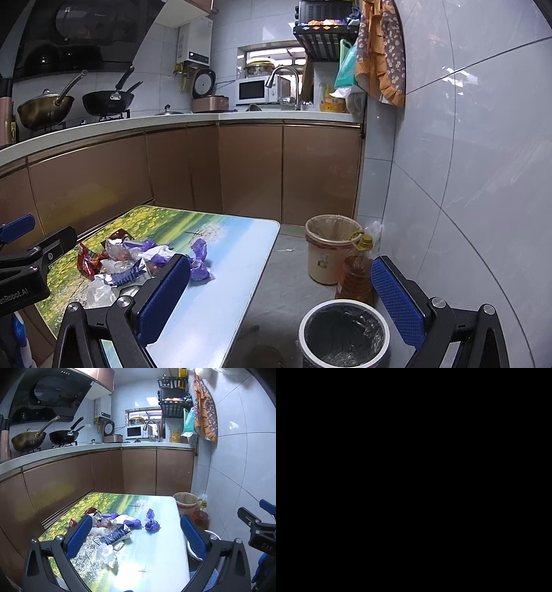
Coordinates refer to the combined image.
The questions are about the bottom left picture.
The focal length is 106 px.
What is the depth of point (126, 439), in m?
1.800
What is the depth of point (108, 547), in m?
0.251
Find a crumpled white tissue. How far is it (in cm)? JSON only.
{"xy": [106, 555], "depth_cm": 23.2}
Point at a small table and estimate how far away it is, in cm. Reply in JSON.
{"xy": [155, 557], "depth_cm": 26.5}
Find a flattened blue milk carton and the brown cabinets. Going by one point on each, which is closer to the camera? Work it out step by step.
Flattened blue milk carton: pixel (113, 536), depth ≈ 31.2 cm
Brown cabinets: pixel (138, 471), depth ≈ 135.7 cm
Compare the depths: 31.2 < 135.7
Closer: flattened blue milk carton
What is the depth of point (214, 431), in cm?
64.9
